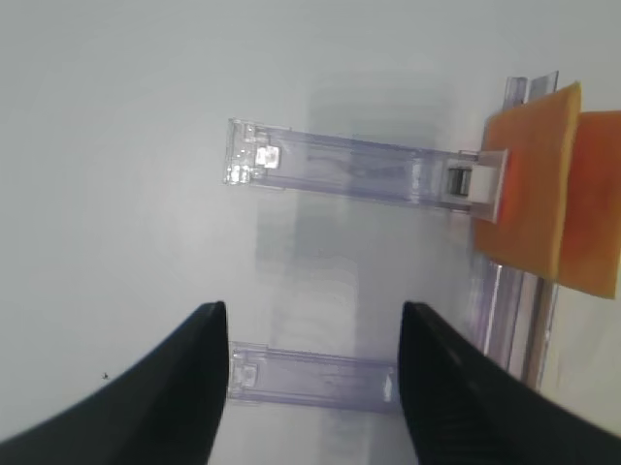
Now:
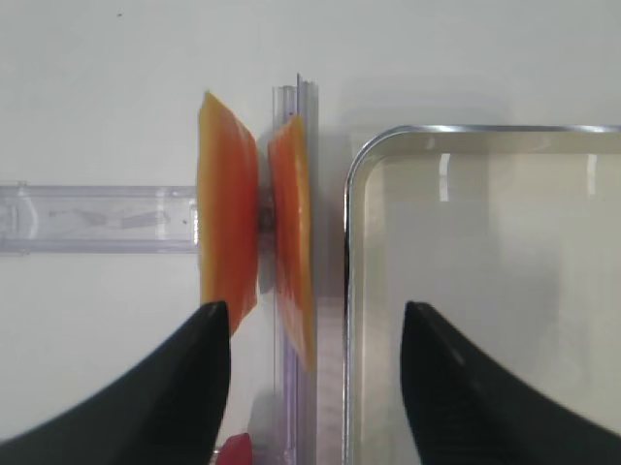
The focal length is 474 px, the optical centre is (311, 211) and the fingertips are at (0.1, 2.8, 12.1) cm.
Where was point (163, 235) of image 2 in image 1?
[404, 189]
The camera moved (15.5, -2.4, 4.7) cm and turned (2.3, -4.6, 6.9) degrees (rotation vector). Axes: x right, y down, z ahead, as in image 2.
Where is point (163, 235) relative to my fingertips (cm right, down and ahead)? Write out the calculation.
In image 1: (404, 189)
Lens distortion: small
Without the rotation = (404, 189) rotated by (-2.3, 4.6, -6.9) degrees = (442, 194)
Disparity in x = 442 − 163 = 279 px
Pixels from centre = 442 − 311 = 131 px
Depth = (focal length × move right − pixels from centre × move ahead) ÷ disparity = (474 × 15.5 − 131 × 4.7) ÷ 279 = (7347 − 615.7) ÷ 279 = 6731.3 ÷ 279 = 24.1 cm
Right of the camera = (x − centre x) × depth ÷ focal length = (163 − 311) × 24.1 ÷ 474 = -7.5 cm
Down from the camera = (y − centre y) × depth ÷ focal length = (235 − 211) × 24.1 ÷ 474 = 1.2 cm
From the fingertips = (right, down, depth) − fingertips = (-7.5, 1.2, 24.1) − (0.1, 2.8, 12.1) = (-7.6, -1.6, 12.0) cm
Is that point where the fingertips would close? no
